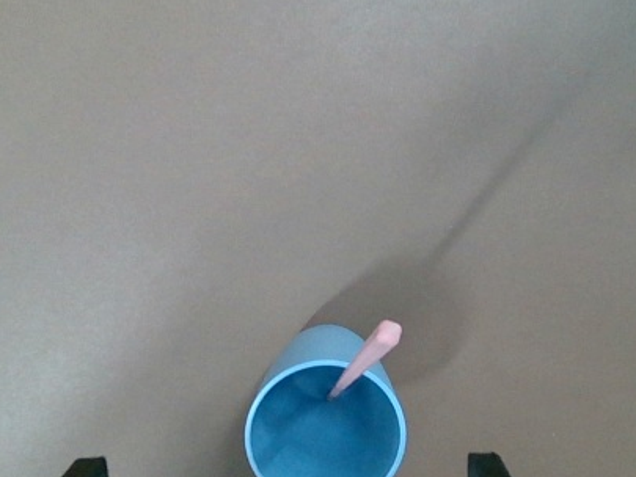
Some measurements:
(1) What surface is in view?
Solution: A plain, smooth greyish-beige surface
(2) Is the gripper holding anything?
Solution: No, nothing is visible between the gripper's dark fingertips except a cup that they don't appear to touch.
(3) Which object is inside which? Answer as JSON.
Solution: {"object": "pink stick", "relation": "in", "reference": "blue cup"}
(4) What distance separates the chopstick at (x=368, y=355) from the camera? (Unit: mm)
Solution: 272
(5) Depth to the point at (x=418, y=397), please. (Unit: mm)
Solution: 396
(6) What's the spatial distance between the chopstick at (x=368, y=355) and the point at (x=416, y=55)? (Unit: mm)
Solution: 190
